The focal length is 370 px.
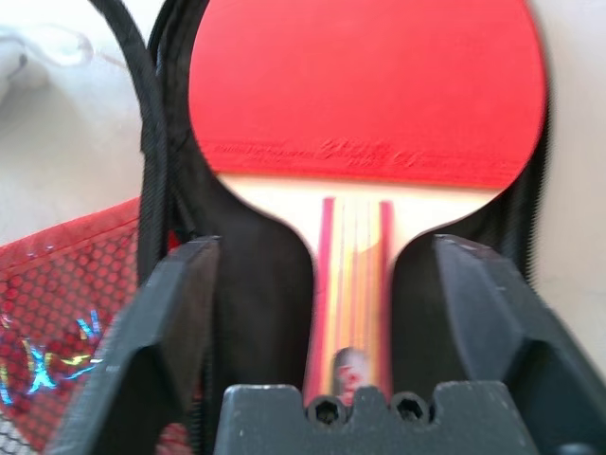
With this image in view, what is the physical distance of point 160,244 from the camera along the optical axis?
0.142 metres

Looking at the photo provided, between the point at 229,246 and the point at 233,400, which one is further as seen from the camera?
the point at 229,246

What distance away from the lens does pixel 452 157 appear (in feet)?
0.444

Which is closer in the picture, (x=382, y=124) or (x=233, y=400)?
(x=233, y=400)

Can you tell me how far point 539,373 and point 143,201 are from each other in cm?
13.6

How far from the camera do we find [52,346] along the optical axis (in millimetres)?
142

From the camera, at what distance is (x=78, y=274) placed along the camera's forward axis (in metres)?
0.150

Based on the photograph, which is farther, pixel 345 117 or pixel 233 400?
pixel 345 117

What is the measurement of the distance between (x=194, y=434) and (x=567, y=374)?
0.389ft

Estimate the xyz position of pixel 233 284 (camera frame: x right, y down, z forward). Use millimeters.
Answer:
(-25, 22, 145)

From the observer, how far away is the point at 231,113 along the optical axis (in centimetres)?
14.6

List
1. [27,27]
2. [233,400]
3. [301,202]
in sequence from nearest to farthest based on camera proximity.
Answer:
[233,400] → [301,202] → [27,27]

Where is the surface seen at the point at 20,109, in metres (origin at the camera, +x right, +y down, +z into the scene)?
(-0.140, -0.059, 0.186)

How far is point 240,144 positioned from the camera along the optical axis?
0.142 m

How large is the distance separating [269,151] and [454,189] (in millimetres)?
69

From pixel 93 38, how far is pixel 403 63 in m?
0.162

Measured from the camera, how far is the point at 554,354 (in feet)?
0.232

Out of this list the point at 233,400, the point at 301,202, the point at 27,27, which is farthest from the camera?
the point at 27,27

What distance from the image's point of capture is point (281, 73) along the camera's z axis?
0.148 m

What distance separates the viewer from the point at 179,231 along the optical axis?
0.155 metres

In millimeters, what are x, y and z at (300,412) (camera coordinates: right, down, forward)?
(0, 30, 60)

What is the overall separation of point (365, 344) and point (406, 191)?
55 millimetres
